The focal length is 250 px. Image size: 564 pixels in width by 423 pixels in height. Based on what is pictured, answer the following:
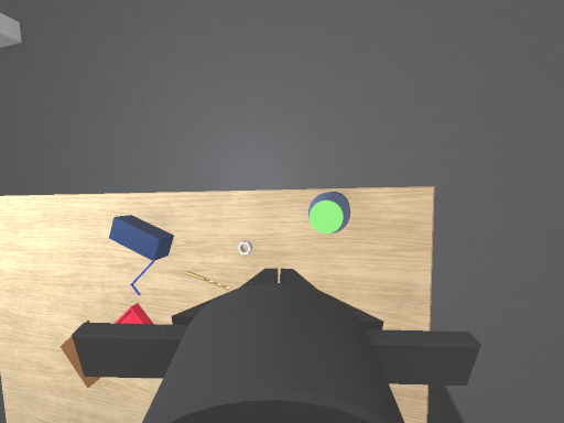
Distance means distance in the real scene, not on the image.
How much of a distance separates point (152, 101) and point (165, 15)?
1.260 ft

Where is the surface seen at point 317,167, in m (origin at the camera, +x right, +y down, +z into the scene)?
(0.148, -0.179, 1.018)

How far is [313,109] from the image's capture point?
100.3 cm

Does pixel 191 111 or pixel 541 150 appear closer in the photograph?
pixel 541 150

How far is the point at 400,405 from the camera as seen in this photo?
0.351 meters

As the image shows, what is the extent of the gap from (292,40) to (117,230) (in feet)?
3.242

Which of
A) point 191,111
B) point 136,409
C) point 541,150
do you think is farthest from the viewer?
point 191,111

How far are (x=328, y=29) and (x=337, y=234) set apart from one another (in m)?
0.967

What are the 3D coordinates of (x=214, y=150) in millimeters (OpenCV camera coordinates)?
(-309, -279, 1129)

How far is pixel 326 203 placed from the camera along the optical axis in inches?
8.68

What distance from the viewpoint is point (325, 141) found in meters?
1.002

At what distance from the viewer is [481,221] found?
0.888m

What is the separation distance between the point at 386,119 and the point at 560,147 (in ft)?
1.815

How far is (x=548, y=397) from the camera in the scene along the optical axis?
2.895 feet

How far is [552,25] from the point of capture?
794 mm

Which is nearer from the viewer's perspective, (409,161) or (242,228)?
(242,228)

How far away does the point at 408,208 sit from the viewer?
32.6 centimetres
